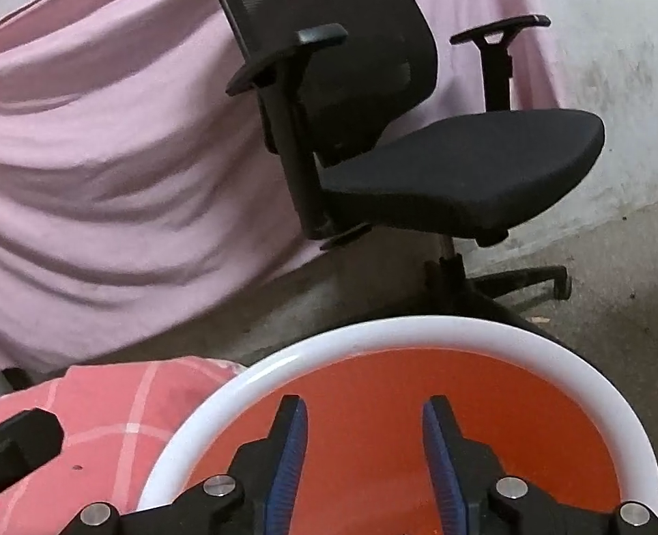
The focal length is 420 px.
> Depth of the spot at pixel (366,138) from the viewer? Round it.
Approximately 86 centimetres.
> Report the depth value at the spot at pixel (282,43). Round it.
Approximately 41 centimetres.
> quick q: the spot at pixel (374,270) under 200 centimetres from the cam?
Yes.
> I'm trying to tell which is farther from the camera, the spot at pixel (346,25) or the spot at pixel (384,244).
The spot at pixel (384,244).
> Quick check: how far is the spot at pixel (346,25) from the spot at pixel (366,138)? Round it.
Approximately 25 centimetres.
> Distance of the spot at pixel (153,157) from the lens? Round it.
Approximately 88 centimetres.
